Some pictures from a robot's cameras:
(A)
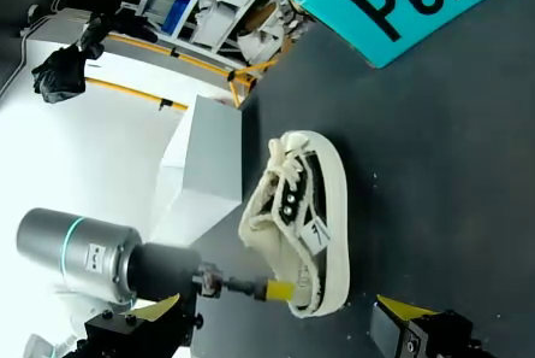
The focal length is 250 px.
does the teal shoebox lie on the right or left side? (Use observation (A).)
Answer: right
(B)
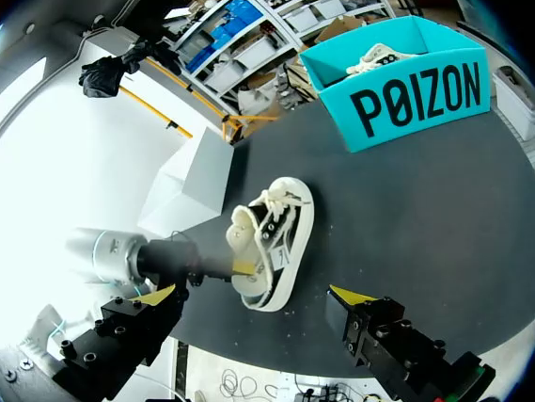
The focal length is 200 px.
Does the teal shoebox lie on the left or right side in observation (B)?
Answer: right
